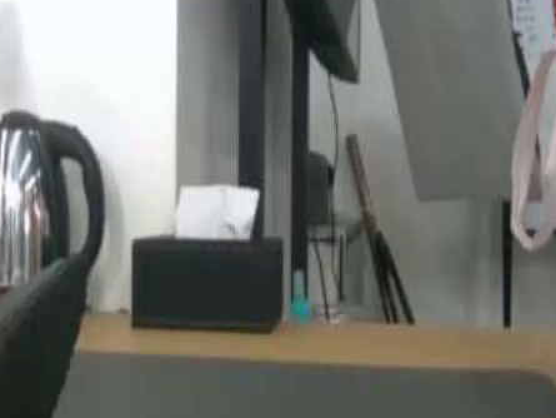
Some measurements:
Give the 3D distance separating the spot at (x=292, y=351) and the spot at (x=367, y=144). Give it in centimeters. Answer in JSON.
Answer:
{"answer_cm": 230}
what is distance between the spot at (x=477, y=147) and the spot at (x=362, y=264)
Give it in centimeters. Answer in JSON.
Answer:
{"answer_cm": 118}
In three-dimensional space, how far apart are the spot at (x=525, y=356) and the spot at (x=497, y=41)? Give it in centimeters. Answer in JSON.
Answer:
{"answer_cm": 102}
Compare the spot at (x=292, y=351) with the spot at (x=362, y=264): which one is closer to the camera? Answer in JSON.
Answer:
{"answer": "spot at (x=292, y=351)"}
